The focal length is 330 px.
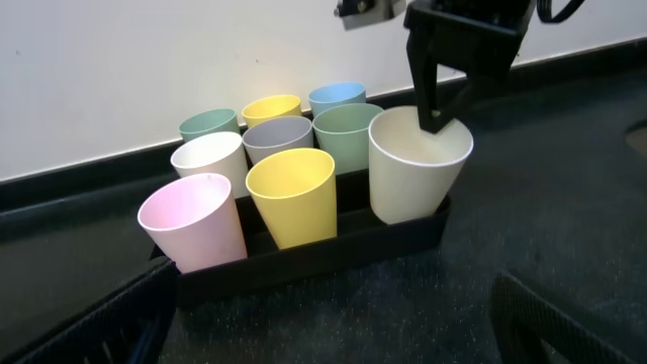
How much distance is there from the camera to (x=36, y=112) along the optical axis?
45.0cm

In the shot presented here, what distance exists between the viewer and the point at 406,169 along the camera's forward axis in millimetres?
233

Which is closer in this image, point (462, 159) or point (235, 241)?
point (462, 159)

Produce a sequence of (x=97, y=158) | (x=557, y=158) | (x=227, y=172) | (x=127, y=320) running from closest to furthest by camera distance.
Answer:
(x=127, y=320), (x=227, y=172), (x=557, y=158), (x=97, y=158)

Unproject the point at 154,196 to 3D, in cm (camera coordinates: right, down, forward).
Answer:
(-13.5, 1.1, 27.2)

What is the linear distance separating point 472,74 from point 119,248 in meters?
0.394

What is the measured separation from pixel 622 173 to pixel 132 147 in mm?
609

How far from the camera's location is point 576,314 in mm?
71

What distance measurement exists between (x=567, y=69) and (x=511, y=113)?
0.133 m

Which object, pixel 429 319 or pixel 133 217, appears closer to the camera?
pixel 429 319

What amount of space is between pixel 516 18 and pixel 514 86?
384 mm

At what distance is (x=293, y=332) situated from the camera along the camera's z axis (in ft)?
0.817

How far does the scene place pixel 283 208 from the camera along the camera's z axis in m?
0.248

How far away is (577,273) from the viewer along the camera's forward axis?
24.4cm

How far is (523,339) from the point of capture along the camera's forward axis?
3.31 inches

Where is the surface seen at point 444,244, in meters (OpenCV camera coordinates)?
(0.115, 0.055, 0.294)

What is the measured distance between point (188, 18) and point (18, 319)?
1.228ft

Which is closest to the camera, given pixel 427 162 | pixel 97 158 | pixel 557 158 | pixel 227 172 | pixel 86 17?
pixel 427 162

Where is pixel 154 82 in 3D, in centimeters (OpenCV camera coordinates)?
(-22.3, -13.8, 44.8)

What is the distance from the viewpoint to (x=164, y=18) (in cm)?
41.1

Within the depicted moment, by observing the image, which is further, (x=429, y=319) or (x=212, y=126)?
(x=212, y=126)

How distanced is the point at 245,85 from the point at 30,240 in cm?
34.8

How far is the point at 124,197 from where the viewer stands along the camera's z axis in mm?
473
